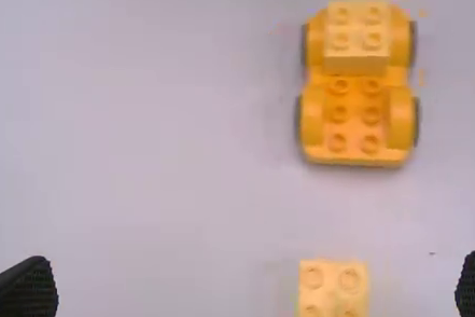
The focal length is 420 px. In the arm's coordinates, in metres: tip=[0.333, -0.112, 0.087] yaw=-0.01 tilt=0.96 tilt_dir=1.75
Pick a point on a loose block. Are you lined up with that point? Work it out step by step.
Loose block: pixel (331, 316)
Going straight down, the gripper lands at: (320, 308)
Gap right in the picture ≈ 0.004 m
Gap up in the picture ≈ -0.003 m
Picture right, in the arm's axes = (cos(yaw), sin(yaw)) = (cos(-0.01), sin(-0.01)) = (1.000, -0.010)
Picture up, in the arm's axes = (-sin(yaw), cos(yaw)) = (0.010, 1.000)
Move = gap right * picture right + gap up * picture up = 0.004 * (1.000, -0.010) + (-0.003) * (0.010, 1.000) = (0.004, -0.003) m
Target = tip + move = (0.333, -0.112) + (0.004, -0.003) = (0.337, -0.115) m
Distance to move = sqrt(0.004^2 + (-0.003)^2) = 0.005 m
Lined up (within 0.02 m)? 0.005 < 0.02, so yes
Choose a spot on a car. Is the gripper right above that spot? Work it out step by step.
Car: pixel (358, 93)
Going straight down, the gripper lands at: (320, 308)
Gap right in the picture ≈ 0.028 m
Gap up in the picture ≈ 0.105 m
Picture right, in the arm's axes = (cos(yaw), sin(yaw)) = (cos(-0.01), sin(-0.01)) = (1.000, -0.010)
Picture up, in the arm's axes = (-sin(yaw), cos(yaw)) = (0.010, 1.000)
Move = gap right * picture right + gap up * picture up = 0.028 * (1.000, -0.010) + 0.105 * (0.010, 1.000) = (0.029, 0.105) m
Target = tip + move = (0.333, -0.112) + (0.029, 0.105) = (0.362, -0.007) m
Distance to move = sqrt(0.029^2 + 0.105^2) = 0.109 m
Lined up (within 0.02 m)? 0.109 >= 0.02, so no
